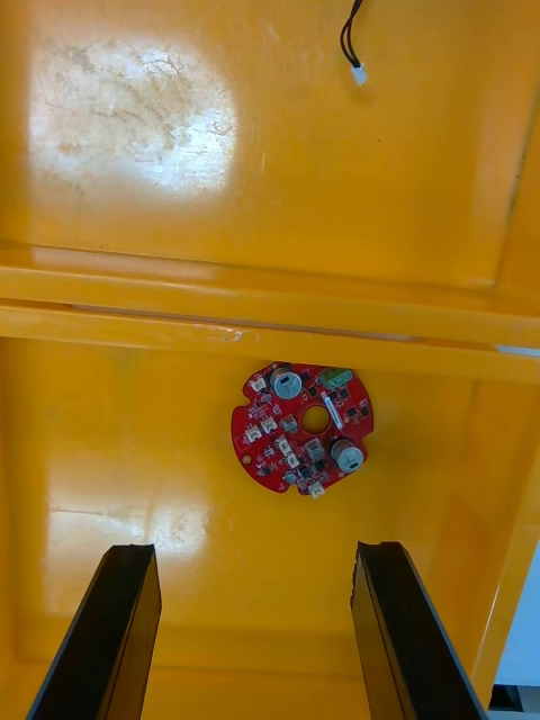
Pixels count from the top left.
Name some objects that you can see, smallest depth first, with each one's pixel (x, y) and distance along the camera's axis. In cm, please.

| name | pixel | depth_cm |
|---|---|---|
| black cable with connector | [345, 39] | 21.5 |
| red circuit board | [270, 441] | 27.4 |

